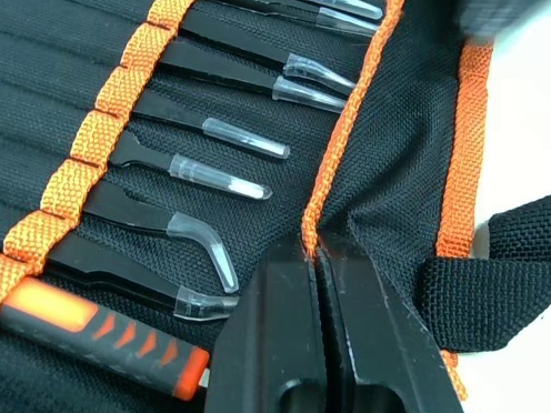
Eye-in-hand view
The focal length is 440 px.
From the look of it, the surface at (x=419, y=32) is 12.4 cm from the camera.
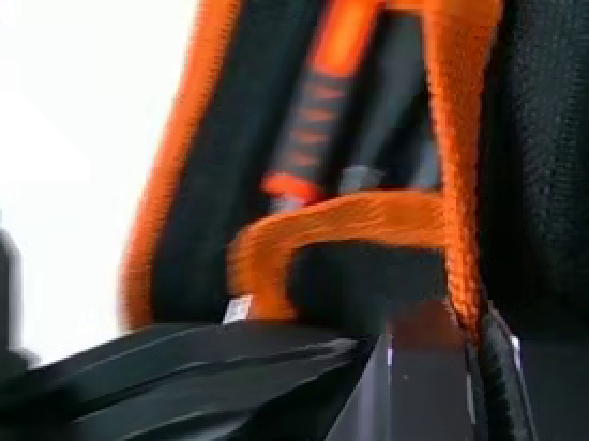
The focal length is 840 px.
From the look of it, the surface at (x=579, y=268) is 9.1 cm from the camera.
